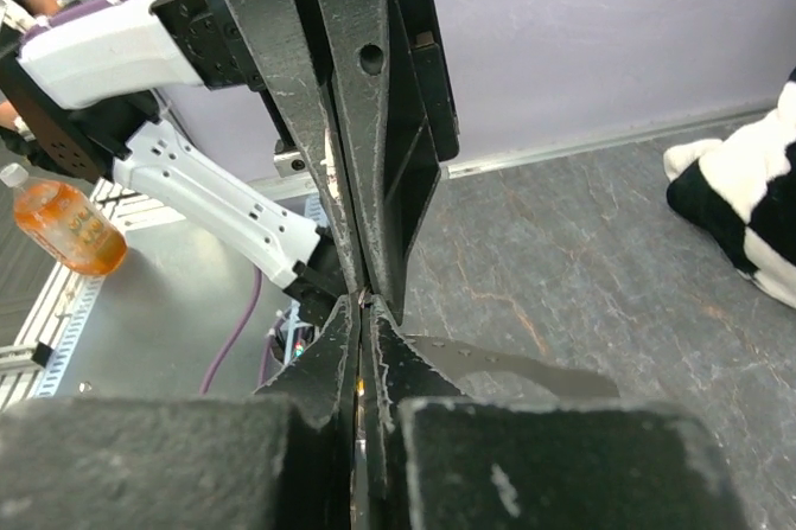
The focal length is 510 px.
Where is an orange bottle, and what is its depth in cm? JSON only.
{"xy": [57, 216], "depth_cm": 71.4}
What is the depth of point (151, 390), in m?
0.64
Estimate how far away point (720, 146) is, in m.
0.52
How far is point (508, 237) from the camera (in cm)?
63.6
